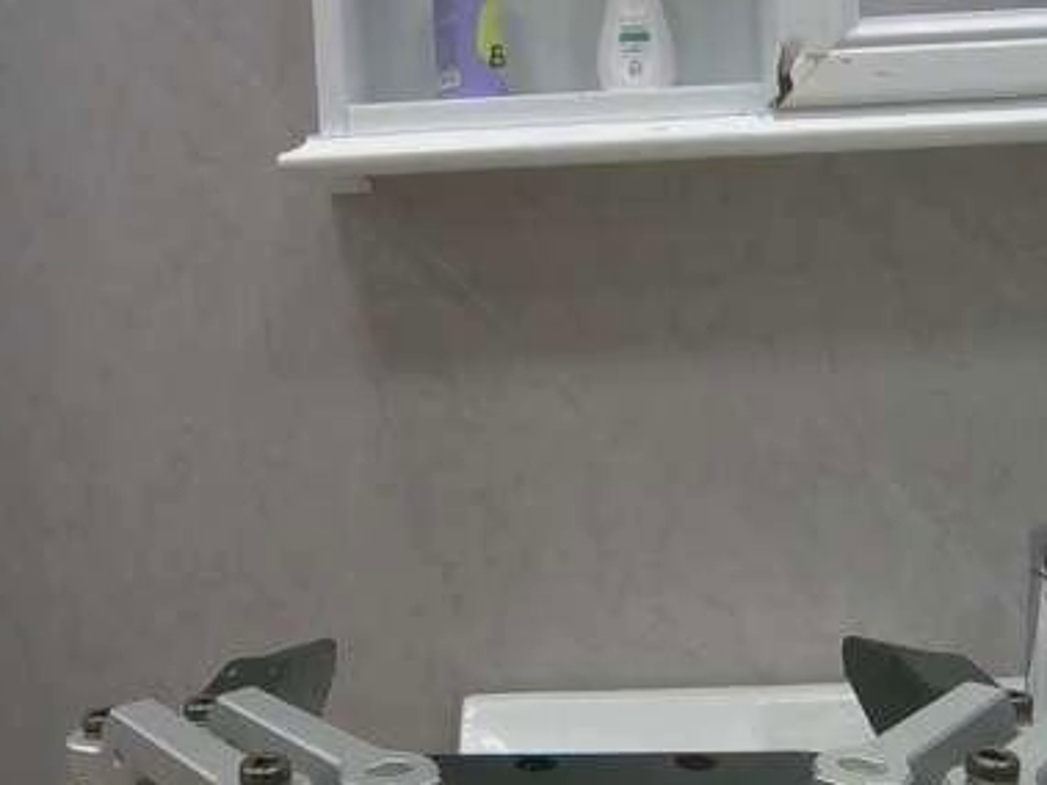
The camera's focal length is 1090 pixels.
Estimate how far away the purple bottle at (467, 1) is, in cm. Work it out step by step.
True span ≈ 4.1 cm
Opposite edges: (436, 3), (502, 0)
Span in pixels = √((502 − 436)² + (3 − 0)²) = 66 px
Depth = focal length × true span ÷ span in pixels = 1090 × 4.1 ÷ 66 = 67.7 cm
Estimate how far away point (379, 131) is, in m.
0.669
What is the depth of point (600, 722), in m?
0.764
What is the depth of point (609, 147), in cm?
63.4
